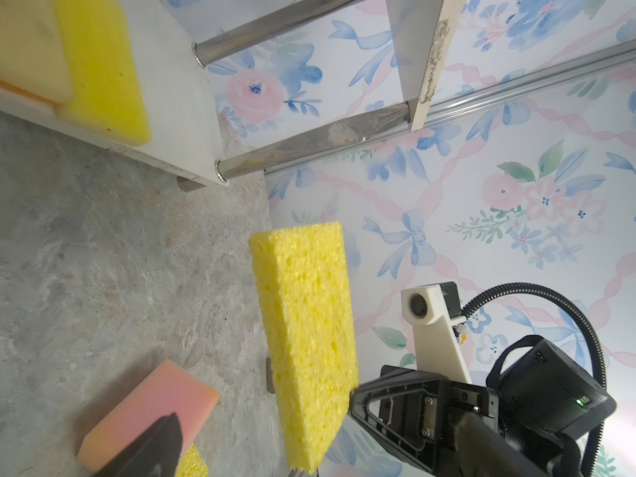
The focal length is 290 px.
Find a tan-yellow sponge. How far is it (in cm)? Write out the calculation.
Pixel: (300, 267)
Edge pixels: (294, 228), (326, 451)
Size in pixels = √((326 − 294)² + (451 − 228)²) = 225 px
True size ≈ 12.1 cm
Depth = focal length × true size ÷ size in pixels = 290 × 12.1 ÷ 225 = 15.6 cm
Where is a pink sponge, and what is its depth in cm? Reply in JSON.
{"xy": [168, 393], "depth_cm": 28.7}
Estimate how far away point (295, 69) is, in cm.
57.0
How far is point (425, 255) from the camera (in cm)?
73.5
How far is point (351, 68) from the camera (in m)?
0.592
